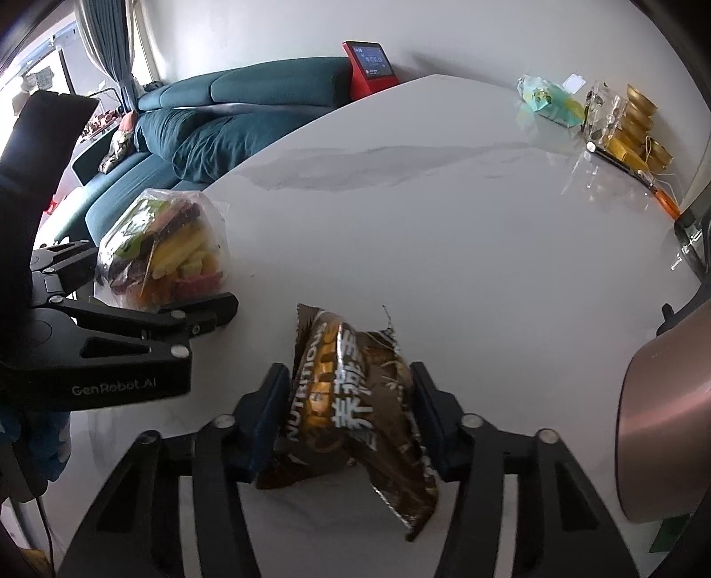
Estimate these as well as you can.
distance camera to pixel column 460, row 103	33.7 cm
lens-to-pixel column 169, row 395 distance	8.1 cm
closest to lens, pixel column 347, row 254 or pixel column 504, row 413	pixel column 504, row 413
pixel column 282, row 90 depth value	68.5 cm
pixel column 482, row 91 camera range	40.4 cm
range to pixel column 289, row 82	65.1 cm
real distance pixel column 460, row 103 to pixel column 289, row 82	60.0 cm
